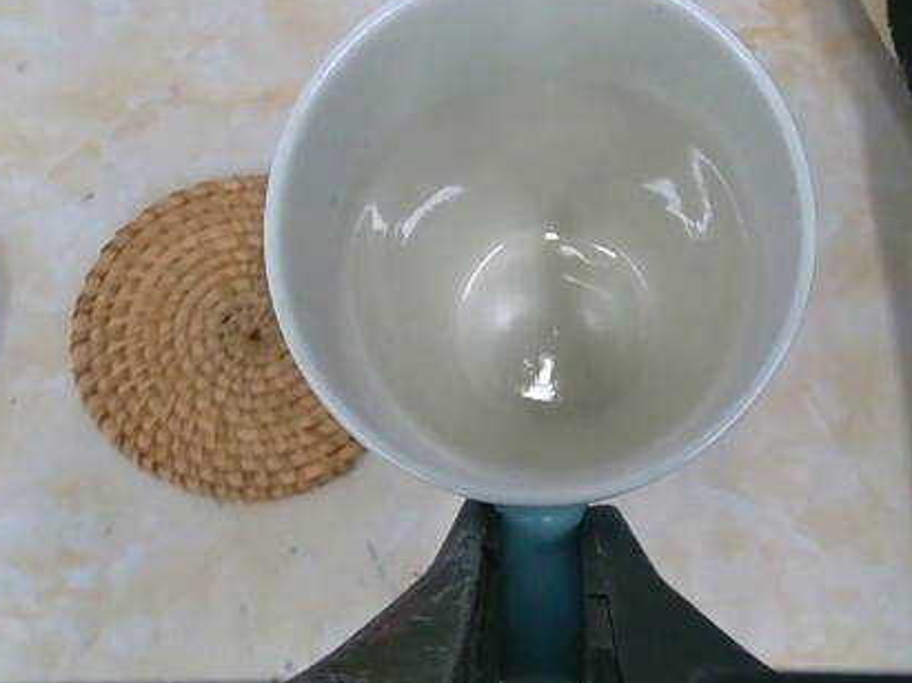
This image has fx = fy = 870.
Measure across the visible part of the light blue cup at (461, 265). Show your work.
Actual size ≈ 7.5 cm
Edges: (278, 153), (726, 428)
Size in pixels = √((726 − 278)² + (428 − 153)²) = 526 px
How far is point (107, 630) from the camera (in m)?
0.26
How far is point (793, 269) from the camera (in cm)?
12.6
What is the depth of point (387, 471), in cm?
28.0
